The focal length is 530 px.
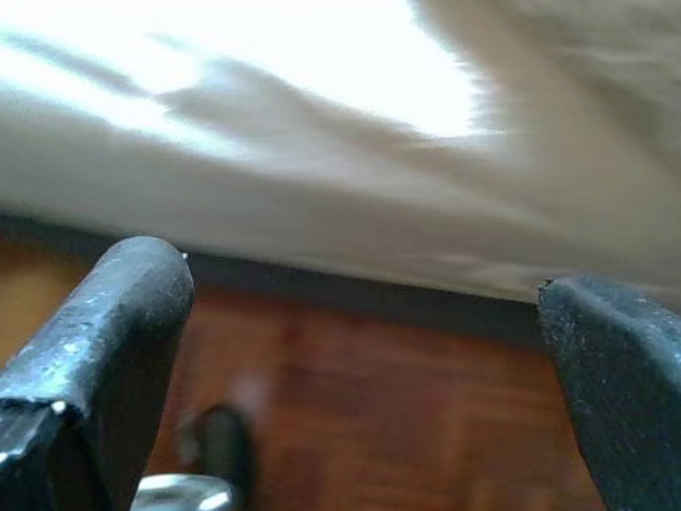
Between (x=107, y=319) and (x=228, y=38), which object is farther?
(x=228, y=38)

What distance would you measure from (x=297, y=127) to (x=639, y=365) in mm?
220

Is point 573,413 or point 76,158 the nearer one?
point 573,413

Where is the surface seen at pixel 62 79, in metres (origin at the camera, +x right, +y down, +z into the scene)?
(-0.145, -0.092, 0.268)

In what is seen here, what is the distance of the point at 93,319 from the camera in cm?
6.6

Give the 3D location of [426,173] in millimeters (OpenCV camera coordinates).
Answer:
(45, -43, 277)

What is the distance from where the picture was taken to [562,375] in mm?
90

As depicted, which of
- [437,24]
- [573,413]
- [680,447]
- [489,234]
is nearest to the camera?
[680,447]

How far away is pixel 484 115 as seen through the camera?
0.255 metres

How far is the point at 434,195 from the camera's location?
0.939 ft

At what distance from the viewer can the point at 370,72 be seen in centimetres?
25.9

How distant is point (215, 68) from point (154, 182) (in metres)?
0.077

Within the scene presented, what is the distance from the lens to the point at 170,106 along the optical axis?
270 millimetres

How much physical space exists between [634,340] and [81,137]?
285 millimetres

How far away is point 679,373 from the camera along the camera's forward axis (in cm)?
6.4

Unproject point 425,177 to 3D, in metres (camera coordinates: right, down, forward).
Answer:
(0.044, -0.042, 0.279)

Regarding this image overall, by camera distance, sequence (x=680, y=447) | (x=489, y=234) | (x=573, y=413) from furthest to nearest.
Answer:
(x=489, y=234) > (x=573, y=413) > (x=680, y=447)

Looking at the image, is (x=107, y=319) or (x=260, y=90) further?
(x=260, y=90)

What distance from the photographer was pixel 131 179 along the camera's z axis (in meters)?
0.297

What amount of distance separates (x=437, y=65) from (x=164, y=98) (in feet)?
0.457

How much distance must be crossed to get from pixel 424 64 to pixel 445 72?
11mm

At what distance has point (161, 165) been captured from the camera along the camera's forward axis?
0.934 feet
